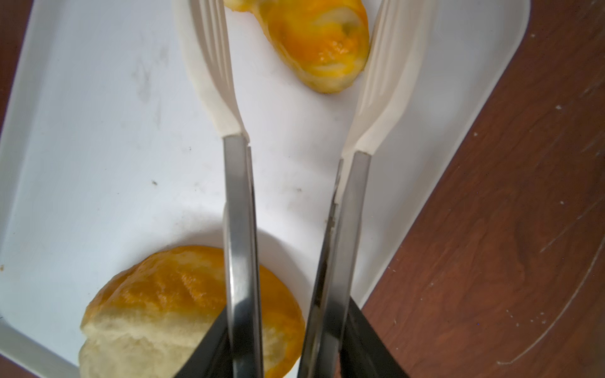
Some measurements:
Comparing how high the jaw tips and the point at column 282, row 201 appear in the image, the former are lower.
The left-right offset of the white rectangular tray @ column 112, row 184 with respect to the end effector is 12.8 cm to the left.
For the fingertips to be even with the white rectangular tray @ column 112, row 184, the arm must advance 7.0 cm.
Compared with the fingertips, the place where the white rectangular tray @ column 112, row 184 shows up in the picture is higher.
